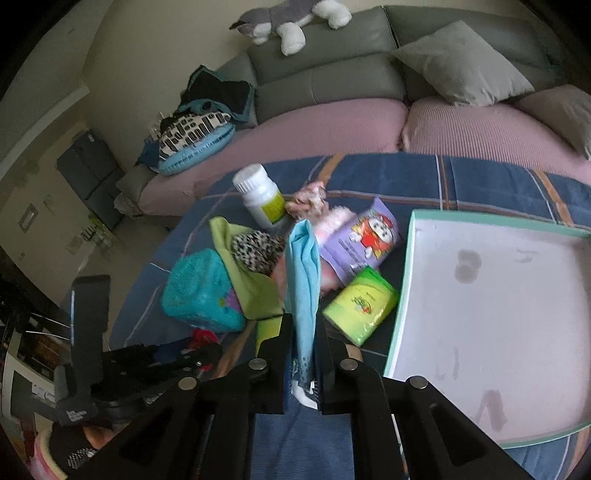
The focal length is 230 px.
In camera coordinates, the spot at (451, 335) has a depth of 165 millimeters.
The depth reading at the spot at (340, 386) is 69 millimeters.
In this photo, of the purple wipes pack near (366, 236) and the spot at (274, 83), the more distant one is the spot at (274, 83).
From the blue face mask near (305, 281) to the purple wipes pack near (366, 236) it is 136 millimeters.
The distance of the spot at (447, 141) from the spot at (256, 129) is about 789 millimeters.
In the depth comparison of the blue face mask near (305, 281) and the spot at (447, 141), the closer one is the blue face mask near (305, 281).
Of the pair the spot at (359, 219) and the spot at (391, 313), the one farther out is the spot at (359, 219).
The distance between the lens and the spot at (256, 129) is 873 millimeters.
